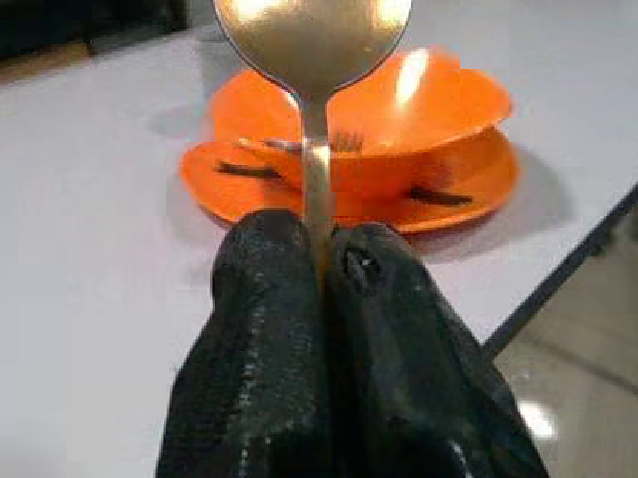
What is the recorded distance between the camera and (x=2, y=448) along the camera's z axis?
0.227 meters

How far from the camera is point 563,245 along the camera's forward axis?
12.71 inches

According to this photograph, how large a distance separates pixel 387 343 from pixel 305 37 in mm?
70

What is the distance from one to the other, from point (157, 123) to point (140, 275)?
0.804 feet

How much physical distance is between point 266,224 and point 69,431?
0.181 m

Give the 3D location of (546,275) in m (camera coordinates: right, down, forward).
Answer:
(0.106, 0.017, 0.303)

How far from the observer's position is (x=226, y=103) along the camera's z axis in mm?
389

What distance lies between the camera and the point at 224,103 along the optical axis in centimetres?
38.8

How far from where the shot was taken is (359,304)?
74 millimetres

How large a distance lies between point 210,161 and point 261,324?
344mm

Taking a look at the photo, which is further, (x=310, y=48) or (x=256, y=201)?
(x=256, y=201)

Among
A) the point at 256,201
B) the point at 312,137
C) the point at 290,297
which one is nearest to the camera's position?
the point at 290,297

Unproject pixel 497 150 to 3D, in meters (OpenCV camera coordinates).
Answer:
(0.111, -0.056, 0.398)

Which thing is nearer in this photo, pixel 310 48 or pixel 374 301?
pixel 374 301

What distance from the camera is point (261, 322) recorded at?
67 millimetres

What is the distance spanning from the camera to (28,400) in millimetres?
247

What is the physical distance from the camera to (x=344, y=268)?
82 millimetres

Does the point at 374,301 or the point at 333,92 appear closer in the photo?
the point at 374,301

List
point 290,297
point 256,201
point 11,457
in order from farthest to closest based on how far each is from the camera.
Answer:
1. point 256,201
2. point 11,457
3. point 290,297

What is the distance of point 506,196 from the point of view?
0.347 metres

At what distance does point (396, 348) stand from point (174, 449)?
0.080 feet

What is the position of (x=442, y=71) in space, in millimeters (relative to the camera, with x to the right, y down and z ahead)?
(81, -111, 413)
